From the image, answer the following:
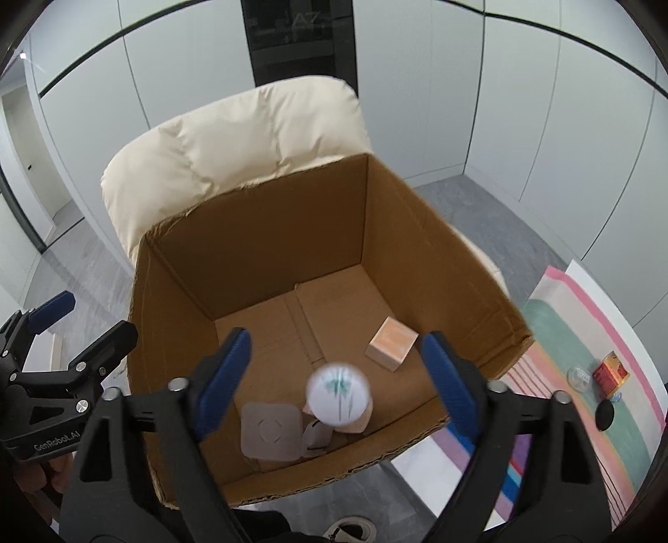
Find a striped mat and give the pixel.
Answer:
(585, 334)

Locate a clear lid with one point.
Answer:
(579, 378)

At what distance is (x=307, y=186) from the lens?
296 mm

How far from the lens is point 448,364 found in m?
0.083

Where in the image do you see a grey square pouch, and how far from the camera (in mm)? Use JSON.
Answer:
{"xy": [269, 430], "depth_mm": 269}

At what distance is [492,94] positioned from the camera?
3.018 ft

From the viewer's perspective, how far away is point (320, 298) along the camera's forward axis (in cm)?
41.6

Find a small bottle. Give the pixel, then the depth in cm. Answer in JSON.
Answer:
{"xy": [315, 437], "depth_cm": 26.1}

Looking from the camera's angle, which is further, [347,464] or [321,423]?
[321,423]

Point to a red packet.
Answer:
(611,373)

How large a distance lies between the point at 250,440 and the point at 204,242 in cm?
26.0

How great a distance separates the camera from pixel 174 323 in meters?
0.255

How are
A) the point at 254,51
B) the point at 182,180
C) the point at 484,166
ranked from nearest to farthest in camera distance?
the point at 182,180 → the point at 254,51 → the point at 484,166

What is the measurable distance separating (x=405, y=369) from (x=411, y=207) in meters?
0.229

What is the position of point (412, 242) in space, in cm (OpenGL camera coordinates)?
(8.8, 2.5, -28.4)

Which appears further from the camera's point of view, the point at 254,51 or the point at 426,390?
the point at 254,51

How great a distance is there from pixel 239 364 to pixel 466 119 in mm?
1508

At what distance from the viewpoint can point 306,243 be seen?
36.7 centimetres

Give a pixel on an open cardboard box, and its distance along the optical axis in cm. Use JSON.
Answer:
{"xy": [439, 259], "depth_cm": 24.7}

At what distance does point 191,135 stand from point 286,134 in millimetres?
176

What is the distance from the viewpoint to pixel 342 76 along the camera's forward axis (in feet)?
2.452

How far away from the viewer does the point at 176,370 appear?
0.703 ft

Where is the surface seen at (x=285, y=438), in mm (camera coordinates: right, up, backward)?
(-62, -218, -263)
